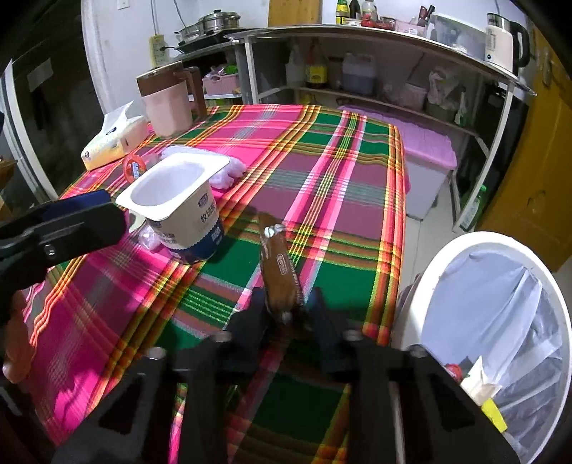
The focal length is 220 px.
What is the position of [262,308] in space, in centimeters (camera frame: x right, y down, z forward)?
(-1.0, 3.2, 10.0)

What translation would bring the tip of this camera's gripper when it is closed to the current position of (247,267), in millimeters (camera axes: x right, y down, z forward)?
(-26, -18, 17)

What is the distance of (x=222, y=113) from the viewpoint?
1.189ft

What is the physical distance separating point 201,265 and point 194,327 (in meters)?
0.047

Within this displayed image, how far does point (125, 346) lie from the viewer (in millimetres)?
109

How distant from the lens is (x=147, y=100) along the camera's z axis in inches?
10.36

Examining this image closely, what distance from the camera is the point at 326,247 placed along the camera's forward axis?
15.1 centimetres

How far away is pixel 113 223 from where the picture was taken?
74 millimetres

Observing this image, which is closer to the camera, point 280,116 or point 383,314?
point 383,314

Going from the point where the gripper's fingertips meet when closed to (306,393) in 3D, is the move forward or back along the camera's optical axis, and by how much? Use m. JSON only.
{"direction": "back", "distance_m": 0.036}

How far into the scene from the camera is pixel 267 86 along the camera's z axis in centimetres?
88.1

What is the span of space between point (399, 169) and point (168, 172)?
0.228 m

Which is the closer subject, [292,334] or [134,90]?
[292,334]

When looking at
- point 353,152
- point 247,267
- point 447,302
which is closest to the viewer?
point 247,267

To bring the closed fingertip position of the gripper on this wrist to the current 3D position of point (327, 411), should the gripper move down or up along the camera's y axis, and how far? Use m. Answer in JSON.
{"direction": "down", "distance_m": 0.050}

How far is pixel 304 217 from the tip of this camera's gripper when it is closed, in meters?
0.070

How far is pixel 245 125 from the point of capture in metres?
0.310

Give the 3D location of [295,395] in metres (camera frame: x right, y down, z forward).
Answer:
(0.006, 0.080, 0.093)

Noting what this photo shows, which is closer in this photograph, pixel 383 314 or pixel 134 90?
pixel 383 314

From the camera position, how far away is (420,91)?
66.7 cm

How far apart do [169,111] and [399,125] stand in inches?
33.81

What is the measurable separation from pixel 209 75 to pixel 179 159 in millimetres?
1060

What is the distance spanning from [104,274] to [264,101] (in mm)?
1040

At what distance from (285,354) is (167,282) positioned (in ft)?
0.321

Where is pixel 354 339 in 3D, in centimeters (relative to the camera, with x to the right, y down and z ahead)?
(2.7, 3.8, 7.5)

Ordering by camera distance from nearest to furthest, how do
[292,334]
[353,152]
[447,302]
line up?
1. [292,334]
2. [447,302]
3. [353,152]

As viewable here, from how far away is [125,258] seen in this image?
15.9cm
